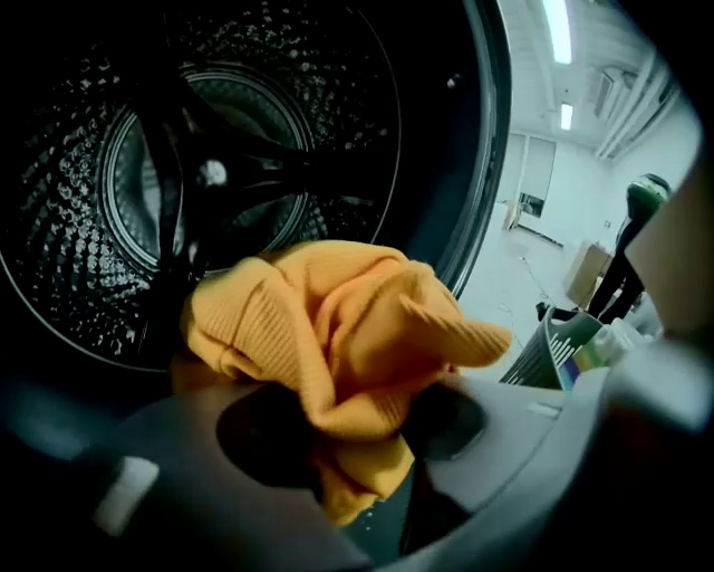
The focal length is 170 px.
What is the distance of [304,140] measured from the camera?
358mm

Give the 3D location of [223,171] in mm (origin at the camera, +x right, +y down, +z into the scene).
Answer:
(-313, -273, 302)

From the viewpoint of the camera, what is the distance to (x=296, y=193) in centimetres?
43.6

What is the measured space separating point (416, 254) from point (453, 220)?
0.151ft

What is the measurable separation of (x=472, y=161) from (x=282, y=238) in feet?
1.580

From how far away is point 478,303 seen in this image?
108.9 cm

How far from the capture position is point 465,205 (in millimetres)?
121

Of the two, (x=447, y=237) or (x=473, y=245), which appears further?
(x=473, y=245)

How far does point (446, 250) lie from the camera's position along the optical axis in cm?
13.7

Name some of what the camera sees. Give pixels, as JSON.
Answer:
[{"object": "orange garment", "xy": [335, 325]}]

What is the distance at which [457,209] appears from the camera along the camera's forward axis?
0.125m

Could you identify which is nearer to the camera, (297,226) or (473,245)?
(473,245)

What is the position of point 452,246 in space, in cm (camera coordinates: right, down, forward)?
(8.8, -3.3, 13.6)

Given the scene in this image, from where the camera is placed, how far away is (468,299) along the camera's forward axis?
112.4 cm

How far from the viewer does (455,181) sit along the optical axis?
0.392ft

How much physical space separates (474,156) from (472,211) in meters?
0.048

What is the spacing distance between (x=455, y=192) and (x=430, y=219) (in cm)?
3.4
